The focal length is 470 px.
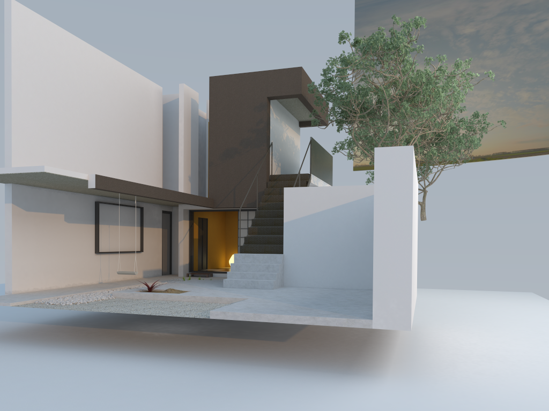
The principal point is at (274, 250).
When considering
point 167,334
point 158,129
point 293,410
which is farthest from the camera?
point 158,129

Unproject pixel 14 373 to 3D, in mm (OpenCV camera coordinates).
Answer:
(-3429, 1632, 6236)

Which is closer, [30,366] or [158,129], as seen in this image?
[30,366]

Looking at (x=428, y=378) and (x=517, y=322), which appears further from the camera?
(x=517, y=322)

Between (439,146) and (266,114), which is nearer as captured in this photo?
(266,114)

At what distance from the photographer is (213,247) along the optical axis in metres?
16.2

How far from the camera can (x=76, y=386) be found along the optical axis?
225 inches

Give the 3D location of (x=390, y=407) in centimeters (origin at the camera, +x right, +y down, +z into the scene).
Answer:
(124, 169, 506)

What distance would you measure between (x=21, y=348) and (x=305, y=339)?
476 cm

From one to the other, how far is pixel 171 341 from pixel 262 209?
16.6 feet

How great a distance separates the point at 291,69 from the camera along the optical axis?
12.8 m

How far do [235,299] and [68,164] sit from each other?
5397 mm

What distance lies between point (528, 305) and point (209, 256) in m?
9.85

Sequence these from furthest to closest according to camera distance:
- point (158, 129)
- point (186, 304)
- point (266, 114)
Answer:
point (158, 129) > point (266, 114) > point (186, 304)

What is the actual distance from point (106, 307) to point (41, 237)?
3286 mm

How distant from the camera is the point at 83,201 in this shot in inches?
444

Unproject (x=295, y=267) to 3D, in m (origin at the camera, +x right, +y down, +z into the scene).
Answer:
(0.46, 0.39, 10.65)

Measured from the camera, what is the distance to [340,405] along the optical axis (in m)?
5.10

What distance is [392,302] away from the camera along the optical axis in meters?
6.09

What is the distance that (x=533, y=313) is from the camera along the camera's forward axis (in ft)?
39.1

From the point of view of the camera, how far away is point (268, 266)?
10470mm

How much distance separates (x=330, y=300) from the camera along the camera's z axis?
8.21 m

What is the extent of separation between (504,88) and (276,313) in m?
19.2
